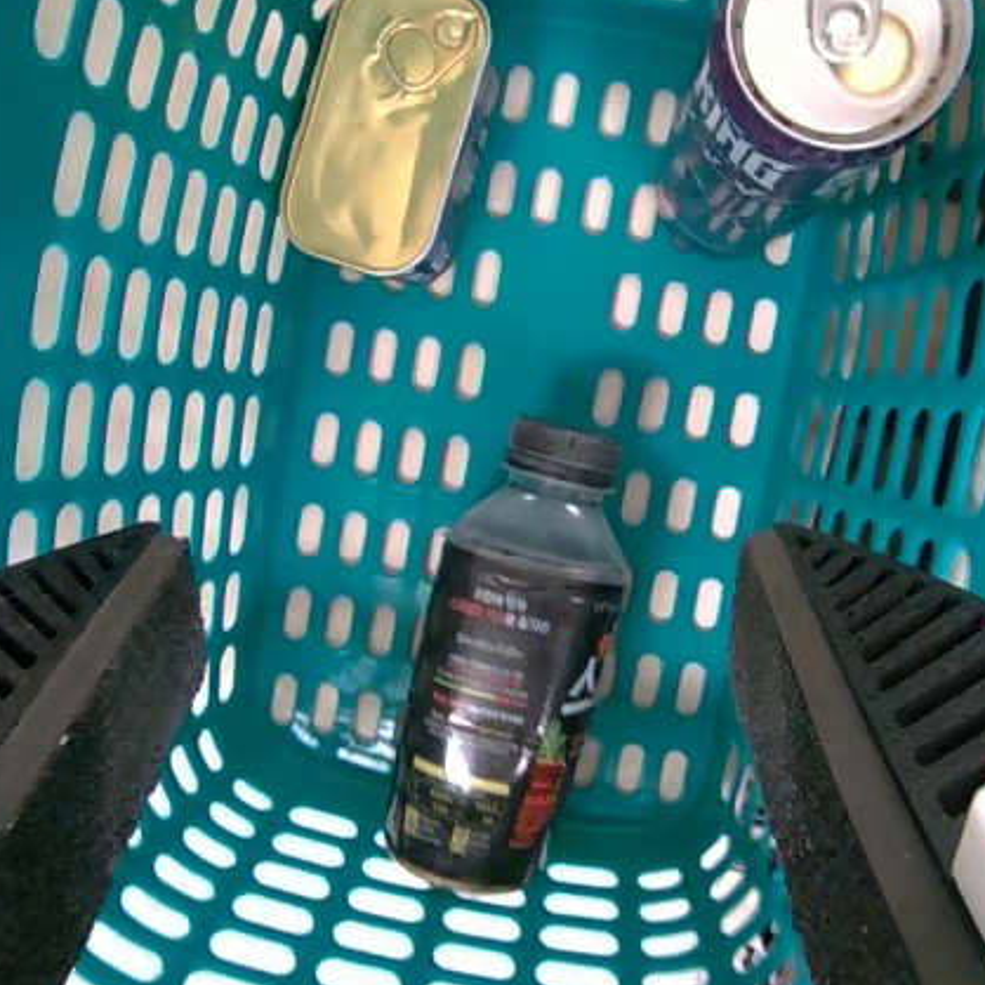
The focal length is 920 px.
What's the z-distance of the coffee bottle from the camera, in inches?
~11.9 in
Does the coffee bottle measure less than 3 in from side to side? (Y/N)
Y
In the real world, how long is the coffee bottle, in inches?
~6.4 in
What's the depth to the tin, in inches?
~12.3 in
